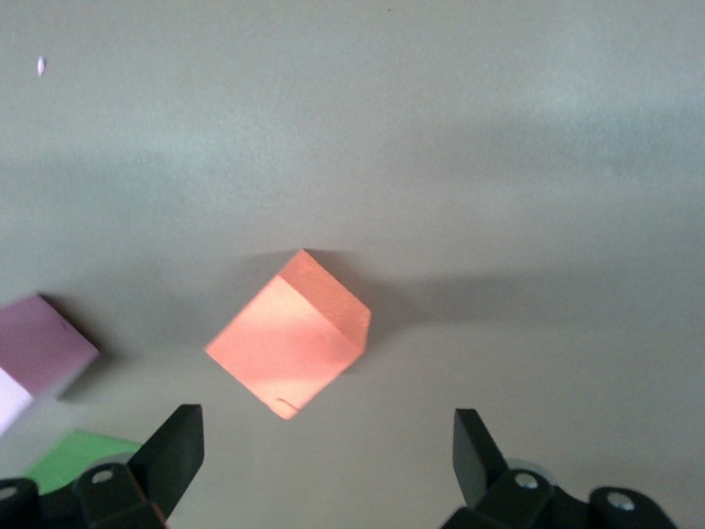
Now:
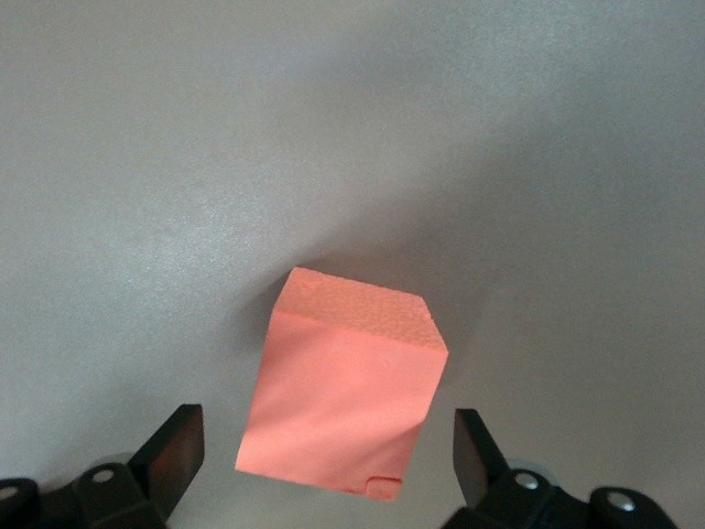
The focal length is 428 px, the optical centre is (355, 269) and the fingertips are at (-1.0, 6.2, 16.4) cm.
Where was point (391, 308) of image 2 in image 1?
[347, 308]
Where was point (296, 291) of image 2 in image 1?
[296, 268]
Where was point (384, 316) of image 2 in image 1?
[340, 312]
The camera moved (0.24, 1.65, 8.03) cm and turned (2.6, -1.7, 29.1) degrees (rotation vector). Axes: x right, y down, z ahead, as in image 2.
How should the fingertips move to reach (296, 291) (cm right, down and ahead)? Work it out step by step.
Same point in image 1: (296, 268)
Lens distortion: small
Without the rotation = (296, 268) rotated by (-2.6, 1.7, -29.1) degrees = (320, 312)
Disparity in x = 320 - 296 = 24 px
Pixels from centre = 320 - 355 = -35 px
Depth = (focal length * move right - pixels from centre * move ahead) / disparity = (428 * 0.24 - (-35) * 8.03) / 24 = (102.72 - (-281.05)) / 24 = 383.77 / 24 = 16.0 cm
Right of the camera = (x - centre x) * depth / focal length = (296 - 355) * 16.0 / 428 = -2.2 cm
Down from the camera = (y - centre y) * depth / focal length = (291 - 269) * 16.0 / 428 = 0.8 cm
Offset = (right, down, depth) - fingertips = (-2.2, 0.8, 16.0) - (-1.0, 6.2, 16.4) = (-1.2, -5.4, -0.4) cm
Between the fingers? no
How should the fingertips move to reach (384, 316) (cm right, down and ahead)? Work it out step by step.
Same point in image 1: (340, 312)
Lens distortion: small
Without the rotation = (340, 312) rotated by (-2.6, 1.7, -29.1) degrees = (380, 330)
Disparity in y = 330 - 316 = 14 px
Pixels from centre = 330 - 269 = 61 px
Depth = (focal length * move down - pixels from centre * move ahead) / disparity = (428 * 1.65 - 61 * 8.03) / 14 = (706.2 - 489.83) / 14 = 216.37 / 14 = 15.5 cm
Right of the camera = (x - centre x) * depth / focal length = (384 - 355) * 15.5 / 428 = 1.1 cm
Down from the camera = (y - centre y) * depth / focal length = (316 - 269) * 15.5 / 428 = 1.7 cm
Offset = (right, down, depth) - fingertips = (1.1, 1.7, 15.5) - (-1.0, 6.2, 16.4) = (2.1, -4.5, -0.9) cm
Between the fingers? no
